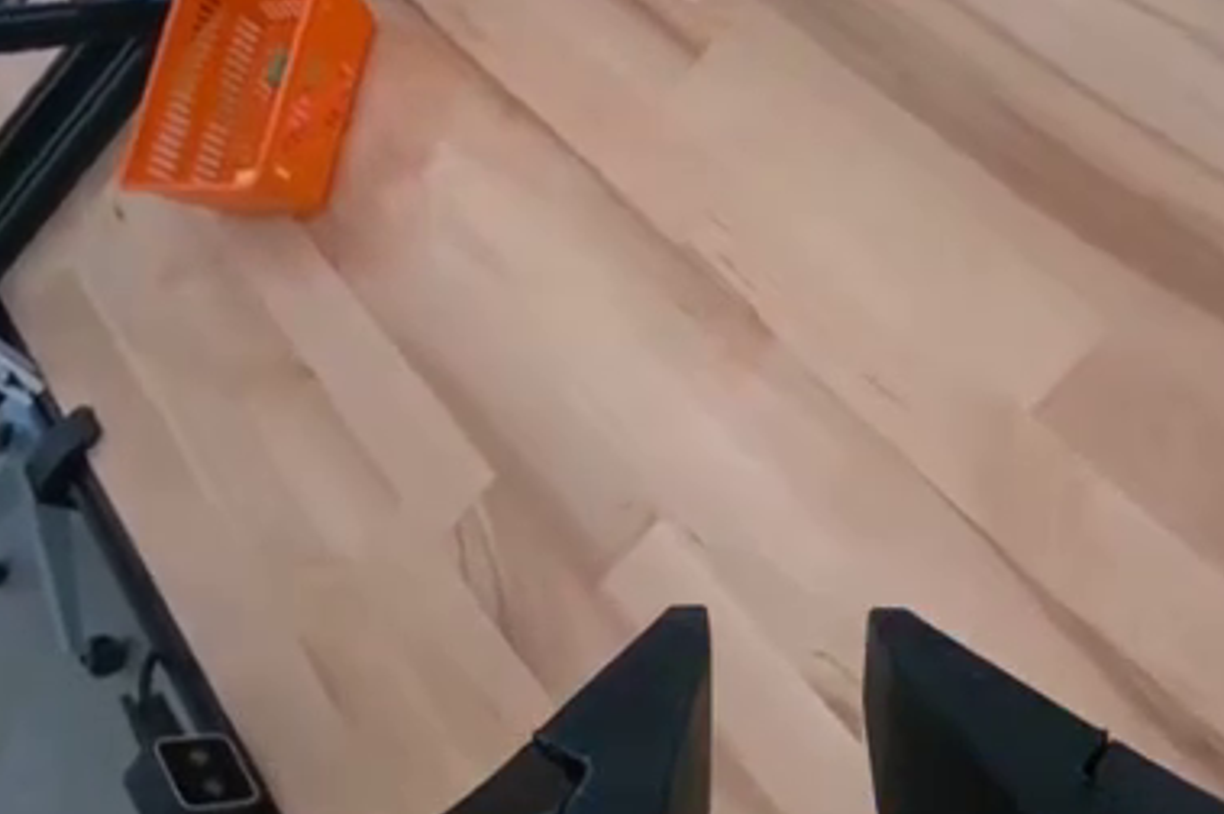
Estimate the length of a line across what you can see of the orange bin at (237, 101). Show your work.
Real span ≈ 11.8 cm
Opposite edges: (163, 43), (352, 98)
Span in the image = √((352 − 163)² + (98 − 43)²) = 197 px
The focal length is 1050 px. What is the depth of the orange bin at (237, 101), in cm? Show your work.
Distance = focal length × real span / span in the image = 1050 × 11.8 / 197 = 62.9 cm
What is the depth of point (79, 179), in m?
0.701
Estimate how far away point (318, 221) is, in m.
0.597
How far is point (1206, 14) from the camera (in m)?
0.419
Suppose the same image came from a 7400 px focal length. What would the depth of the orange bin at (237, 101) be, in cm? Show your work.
Distance = focal length × real span / span in the image = 7400 × 11.8 / 197 = 443.2 cm
